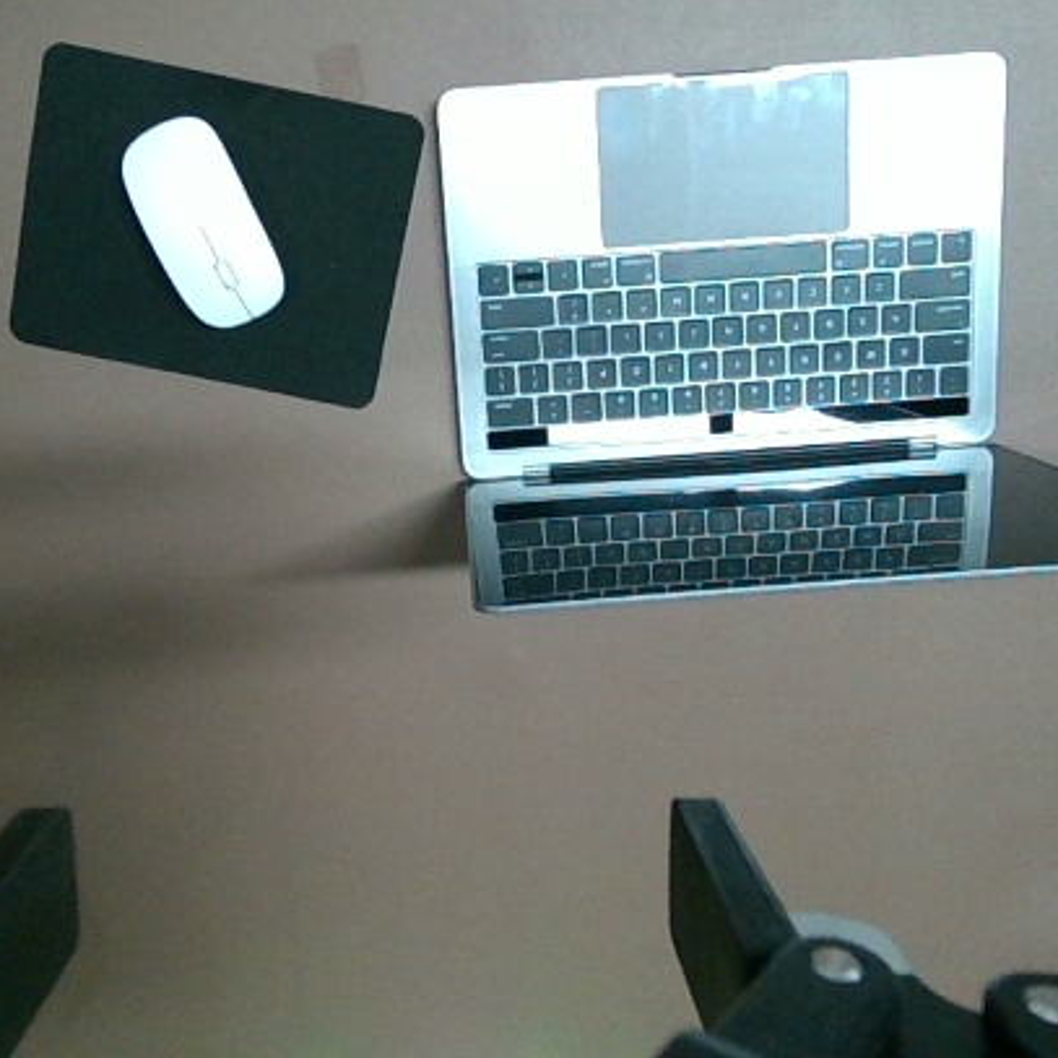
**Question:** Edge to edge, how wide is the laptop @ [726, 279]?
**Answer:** 301 millimeters

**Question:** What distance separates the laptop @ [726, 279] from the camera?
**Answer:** 550 millimeters

